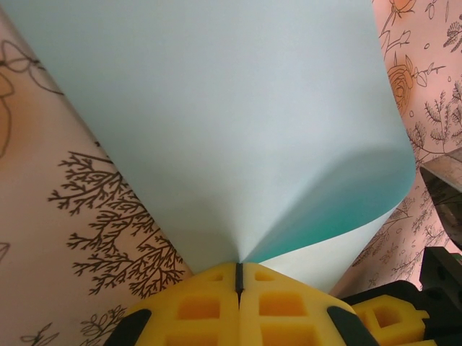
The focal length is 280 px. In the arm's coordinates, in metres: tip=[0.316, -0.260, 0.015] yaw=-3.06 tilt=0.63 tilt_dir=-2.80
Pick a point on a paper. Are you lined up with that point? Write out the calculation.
Paper: at (246, 117)
Going straight down, the gripper lands at: (236, 273)
Offset right in the picture ≈ 0.003 m
Offset up in the picture ≈ 0.052 m
Picture right, in the arm's axes = (cos(yaw), sin(yaw)) = (cos(-3.06), sin(-3.06)) = (-0.997, -0.082)
Picture up, in the arm's axes = (-sin(yaw), cos(yaw)) = (0.082, -0.997)
Move = offset right * picture right + offset up * picture up = 0.003 * (-0.997, -0.082) + 0.052 * (0.082, -0.997) = (0.001, -0.052) m
New position = tip + move = (0.316, -0.260) + (0.001, -0.052) = (0.317, -0.312) m
Length of the move = sqrt(0.001^2 + (-0.052)^2) = 0.052 m
Lined up (within 0.02 m)? 0.052 >= 0.02, so no
